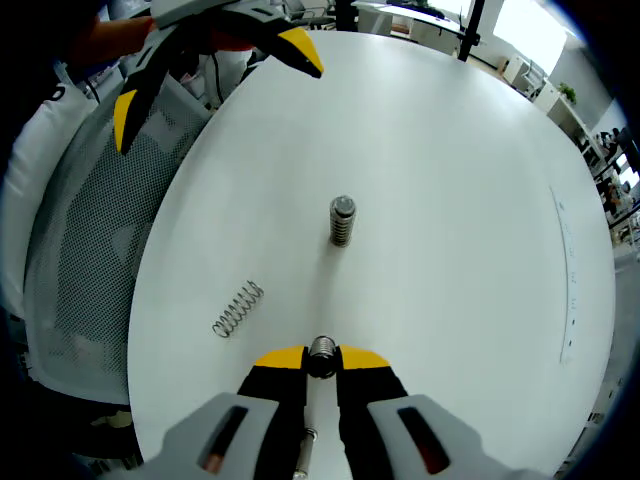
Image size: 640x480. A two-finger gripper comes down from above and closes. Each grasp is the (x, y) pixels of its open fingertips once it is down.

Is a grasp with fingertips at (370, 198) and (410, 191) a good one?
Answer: No

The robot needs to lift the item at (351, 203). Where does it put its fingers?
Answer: [[314, 223], [366, 230]]

